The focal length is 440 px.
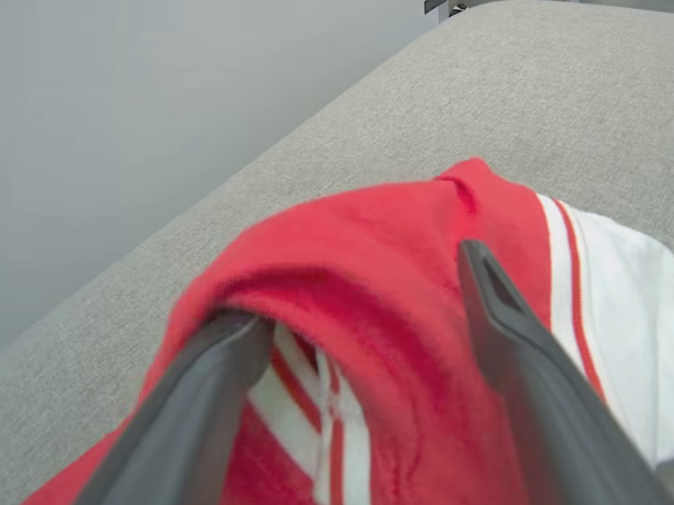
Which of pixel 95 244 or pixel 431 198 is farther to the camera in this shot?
pixel 95 244

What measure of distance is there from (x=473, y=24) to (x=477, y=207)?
39.8cm

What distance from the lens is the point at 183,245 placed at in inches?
11.64

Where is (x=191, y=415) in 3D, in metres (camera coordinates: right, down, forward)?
(-0.022, 0.024, 0.068)

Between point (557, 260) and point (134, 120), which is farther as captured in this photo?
point (134, 120)

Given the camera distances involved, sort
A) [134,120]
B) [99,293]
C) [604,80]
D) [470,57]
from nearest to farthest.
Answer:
1. [99,293]
2. [604,80]
3. [470,57]
4. [134,120]

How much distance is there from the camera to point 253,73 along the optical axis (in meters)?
0.51

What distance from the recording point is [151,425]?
2.56 inches

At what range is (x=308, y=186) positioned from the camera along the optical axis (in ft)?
0.99

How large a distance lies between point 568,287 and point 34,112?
1.451 feet

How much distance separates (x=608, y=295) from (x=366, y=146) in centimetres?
21.0

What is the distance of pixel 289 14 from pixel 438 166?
339mm

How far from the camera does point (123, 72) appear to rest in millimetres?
416

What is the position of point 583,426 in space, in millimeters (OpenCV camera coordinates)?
(35, 24, 61)

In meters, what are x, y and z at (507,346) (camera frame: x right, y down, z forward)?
(0.030, 0.017, 0.077)

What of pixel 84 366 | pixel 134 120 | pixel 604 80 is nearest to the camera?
pixel 84 366

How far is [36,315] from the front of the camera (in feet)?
1.54

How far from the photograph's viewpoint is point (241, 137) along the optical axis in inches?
21.31

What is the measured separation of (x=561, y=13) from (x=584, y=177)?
27.4cm

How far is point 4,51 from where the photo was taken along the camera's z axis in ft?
1.14

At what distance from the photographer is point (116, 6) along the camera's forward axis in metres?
0.38

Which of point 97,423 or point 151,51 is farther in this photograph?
point 151,51

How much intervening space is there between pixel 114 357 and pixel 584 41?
440 millimetres
